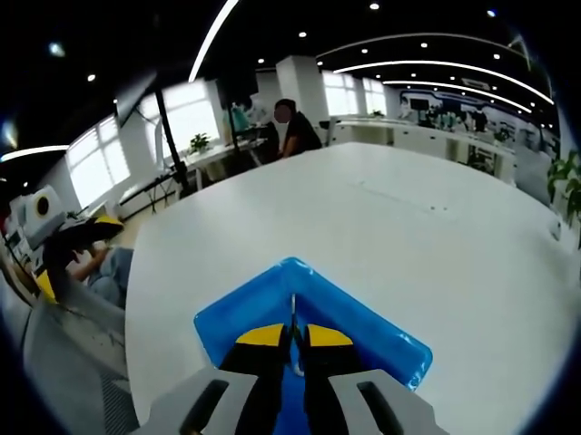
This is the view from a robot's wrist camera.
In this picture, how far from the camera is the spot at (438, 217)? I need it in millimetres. 298 mm
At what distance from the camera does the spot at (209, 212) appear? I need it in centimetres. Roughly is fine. 48 cm
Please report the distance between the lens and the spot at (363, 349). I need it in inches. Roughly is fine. 6 in
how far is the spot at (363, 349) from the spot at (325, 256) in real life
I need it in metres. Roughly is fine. 0.15 m
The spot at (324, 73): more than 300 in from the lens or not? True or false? False
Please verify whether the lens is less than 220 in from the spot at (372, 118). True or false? True
